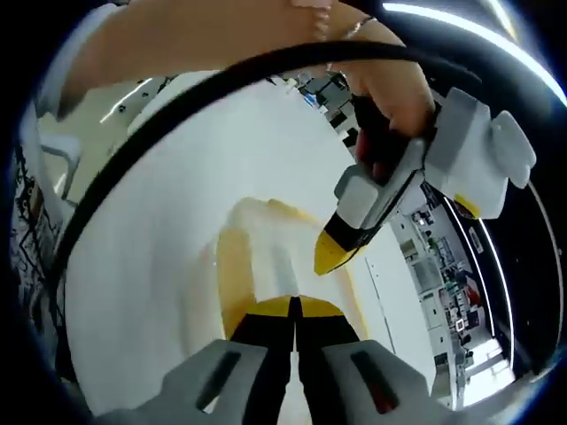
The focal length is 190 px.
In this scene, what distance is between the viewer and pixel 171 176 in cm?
19.3

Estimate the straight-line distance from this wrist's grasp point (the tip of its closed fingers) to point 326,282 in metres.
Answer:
0.191

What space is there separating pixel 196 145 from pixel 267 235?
7.16 inches

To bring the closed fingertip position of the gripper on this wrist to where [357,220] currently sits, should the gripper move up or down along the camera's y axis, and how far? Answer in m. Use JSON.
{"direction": "up", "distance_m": 0.052}

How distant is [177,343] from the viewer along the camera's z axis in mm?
108

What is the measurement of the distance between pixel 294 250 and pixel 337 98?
5.195 metres

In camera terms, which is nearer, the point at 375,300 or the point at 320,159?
the point at 375,300

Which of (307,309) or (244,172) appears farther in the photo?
(244,172)

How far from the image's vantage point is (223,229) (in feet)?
0.711

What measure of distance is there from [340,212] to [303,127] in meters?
0.781

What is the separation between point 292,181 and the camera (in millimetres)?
415

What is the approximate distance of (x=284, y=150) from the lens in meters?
0.484

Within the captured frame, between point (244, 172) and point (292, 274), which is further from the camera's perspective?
point (244, 172)

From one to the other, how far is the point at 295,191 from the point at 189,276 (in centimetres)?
28.7

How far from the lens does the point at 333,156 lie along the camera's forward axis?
2.887 feet

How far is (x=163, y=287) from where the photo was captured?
130 mm

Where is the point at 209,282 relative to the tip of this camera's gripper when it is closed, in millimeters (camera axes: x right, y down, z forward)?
(-97, 13, 40)

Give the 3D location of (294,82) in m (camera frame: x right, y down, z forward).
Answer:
(0.004, -1.023, 1.178)

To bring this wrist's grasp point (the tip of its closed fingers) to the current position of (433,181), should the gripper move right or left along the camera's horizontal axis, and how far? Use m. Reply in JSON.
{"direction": "right", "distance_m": 0.071}

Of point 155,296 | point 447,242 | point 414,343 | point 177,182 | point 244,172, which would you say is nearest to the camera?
point 155,296

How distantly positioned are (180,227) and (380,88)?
0.213 m

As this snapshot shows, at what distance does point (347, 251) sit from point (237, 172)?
235mm

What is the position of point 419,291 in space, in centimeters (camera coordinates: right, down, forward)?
(142.5, 86.7, 164.6)

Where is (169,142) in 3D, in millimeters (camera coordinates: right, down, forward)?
(-182, -107, 214)

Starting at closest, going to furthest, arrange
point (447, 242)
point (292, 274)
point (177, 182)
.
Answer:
1. point (177, 182)
2. point (292, 274)
3. point (447, 242)

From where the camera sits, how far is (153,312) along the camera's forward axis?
10.9cm

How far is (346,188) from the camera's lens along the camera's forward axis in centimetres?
11.0
